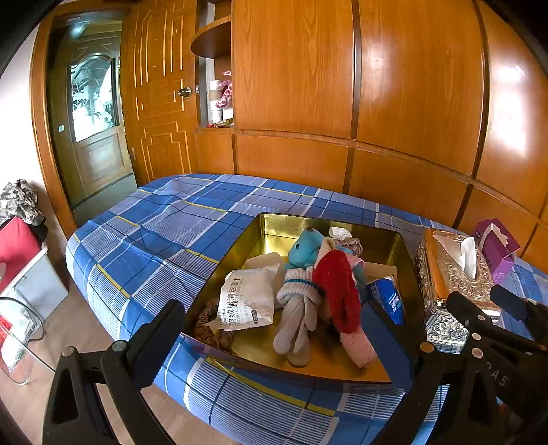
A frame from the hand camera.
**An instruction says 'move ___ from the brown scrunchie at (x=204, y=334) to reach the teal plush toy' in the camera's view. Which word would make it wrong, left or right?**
left

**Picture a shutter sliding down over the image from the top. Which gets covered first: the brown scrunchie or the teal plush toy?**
the teal plush toy

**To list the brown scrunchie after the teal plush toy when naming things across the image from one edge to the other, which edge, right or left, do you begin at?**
right

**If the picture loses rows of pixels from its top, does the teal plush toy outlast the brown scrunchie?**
no

